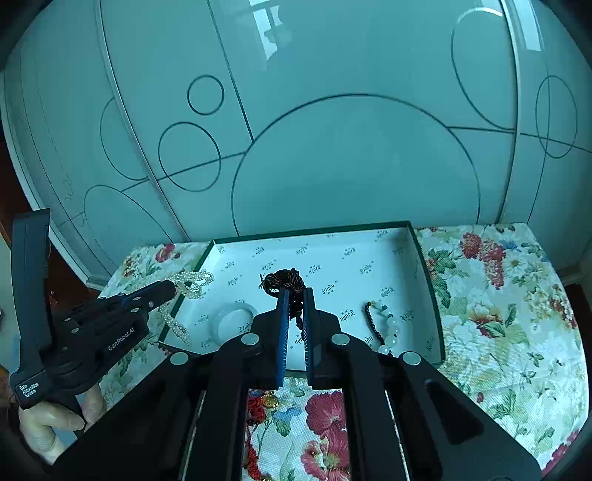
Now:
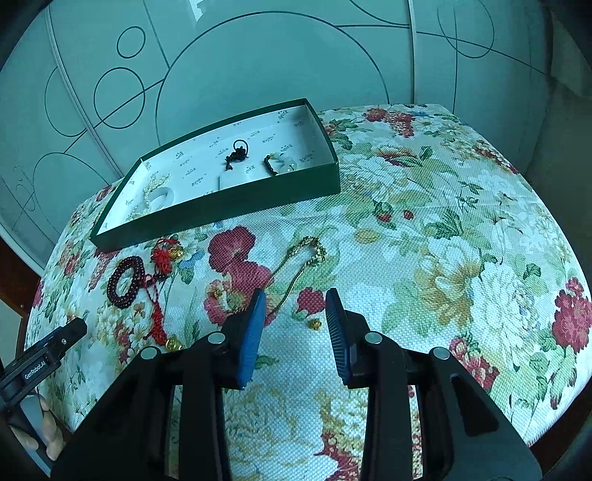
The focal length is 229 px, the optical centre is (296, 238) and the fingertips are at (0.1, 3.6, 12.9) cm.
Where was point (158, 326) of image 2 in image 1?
[252, 464]
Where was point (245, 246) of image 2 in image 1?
[343, 416]
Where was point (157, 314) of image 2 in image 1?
[251, 454]
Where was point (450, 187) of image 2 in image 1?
[519, 362]
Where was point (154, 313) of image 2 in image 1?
[248, 452]
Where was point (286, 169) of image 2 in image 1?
[391, 337]
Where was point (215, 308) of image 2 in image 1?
[311, 463]
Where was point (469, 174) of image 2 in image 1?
[538, 342]
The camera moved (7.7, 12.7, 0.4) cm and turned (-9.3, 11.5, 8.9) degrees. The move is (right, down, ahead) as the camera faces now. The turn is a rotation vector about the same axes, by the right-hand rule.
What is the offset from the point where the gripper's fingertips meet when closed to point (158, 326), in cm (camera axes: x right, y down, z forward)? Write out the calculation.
Match in image 1: (252, 464)
Lens distortion: too large to triangulate
Depth ≈ 15.1 cm
Right of the camera ≈ -11.3 cm
Down from the camera ≈ 7.1 cm
Offset = (right, down, depth) − fingertips = (-11.3, 7.1, 15.1) − (0.1, 3.6, 12.9) = (-11.4, 3.5, 2.2) cm
Between the fingers? no
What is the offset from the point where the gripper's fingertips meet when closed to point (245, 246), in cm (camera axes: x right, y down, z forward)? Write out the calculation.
Match in image 1: (343, 416)
Lens distortion: too large to triangulate
Depth ≈ 19.5 cm
Right of the camera ≈ -4.5 cm
Down from the camera ≈ 0.7 cm
Offset = (right, down, depth) − fingertips = (-4.5, 0.7, 19.5) − (0.1, 3.6, 12.9) = (-4.6, -2.9, 6.6) cm
Between the fingers? no
